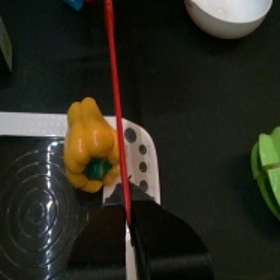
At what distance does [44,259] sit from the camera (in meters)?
0.199

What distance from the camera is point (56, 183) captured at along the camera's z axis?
0.225 meters

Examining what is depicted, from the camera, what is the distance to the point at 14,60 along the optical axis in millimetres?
303

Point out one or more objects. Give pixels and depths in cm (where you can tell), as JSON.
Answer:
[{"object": "squash", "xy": [89, 146], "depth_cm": 18.9}, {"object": "knife", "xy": [112, 73]}]

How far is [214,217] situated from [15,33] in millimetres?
314

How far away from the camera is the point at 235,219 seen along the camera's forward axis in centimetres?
25.7

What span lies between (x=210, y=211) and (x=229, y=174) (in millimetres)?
44

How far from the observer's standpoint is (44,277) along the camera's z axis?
19.4 centimetres

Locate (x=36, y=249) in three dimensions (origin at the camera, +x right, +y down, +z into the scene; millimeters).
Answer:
(-93, 74, 201)

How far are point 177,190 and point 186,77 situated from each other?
12.3cm

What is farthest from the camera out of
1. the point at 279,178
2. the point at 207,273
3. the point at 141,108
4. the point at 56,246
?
the point at 141,108

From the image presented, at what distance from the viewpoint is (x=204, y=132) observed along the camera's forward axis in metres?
0.293

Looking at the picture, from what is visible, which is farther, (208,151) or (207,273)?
(208,151)

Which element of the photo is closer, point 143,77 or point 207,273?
point 207,273

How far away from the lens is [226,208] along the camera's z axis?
260mm

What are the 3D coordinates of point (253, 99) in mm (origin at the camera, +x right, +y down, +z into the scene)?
(149, -39, 324)

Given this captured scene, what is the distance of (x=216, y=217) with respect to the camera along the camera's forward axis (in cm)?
25.5

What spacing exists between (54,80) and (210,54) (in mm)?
215
